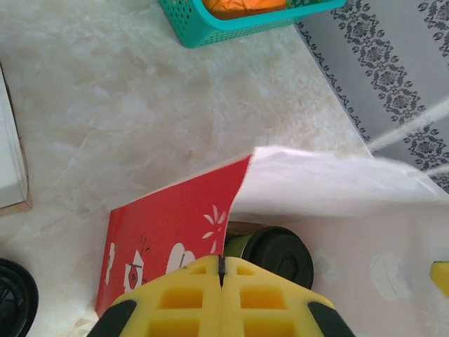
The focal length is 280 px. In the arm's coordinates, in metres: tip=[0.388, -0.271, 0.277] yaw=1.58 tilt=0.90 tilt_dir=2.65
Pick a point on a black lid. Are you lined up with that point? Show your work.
Black lid: at (19, 296)
Going straight down, the gripper lands at: (103, 259)
Gap right in the picture: about -0.069 m
Gap up in the picture: about -0.031 m
Picture right, in the arm's axes = (cos(yaw), sin(yaw)) = (cos(1.58), sin(1.58)) = (-0.009, 1.000)
Picture up, in the arm's axes = (-sin(yaw), cos(yaw)) = (-1.000, -0.009)
Move = gap right * picture right + gap up * picture up = -0.069 * (-0.009, 1.000) + (-0.031) * (-1.000, -0.009) = (0.032, -0.069) m
New position = tip + move = (0.388, -0.271) + (0.032, -0.069) = (0.420, -0.340) m
Length of the move = sqrt(0.032^2 + (-0.069)^2) = 0.076 m
Lined up (within 0.02 m)? 0.076 >= 0.02, so no
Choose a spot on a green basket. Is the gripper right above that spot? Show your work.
Green basket: at (197, 28)
Going straight down, the gripper lands at: (103, 259)
Gap right in the picture: about 0.071 m
Gap up in the picture: about 0.294 m
Picture right, in the arm's axes = (cos(yaw), sin(yaw)) = (cos(1.58), sin(1.58)) = (-0.009, 1.000)
Picture up, in the arm's axes = (-sin(yaw), cos(yaw)) = (-1.000, -0.009)
Move = gap right * picture right + gap up * picture up = 0.071 * (-0.009, 1.000) + 0.294 * (-1.000, -0.009) = (-0.295, 0.068) m
New position = tip + move = (0.388, -0.271) + (-0.295, 0.068) = (0.093, -0.203) m
Length of the move = sqrt((-0.295)^2 + 0.068^2) = 0.303 m
Lined up (within 0.02 m)? 0.303 >= 0.02, so no
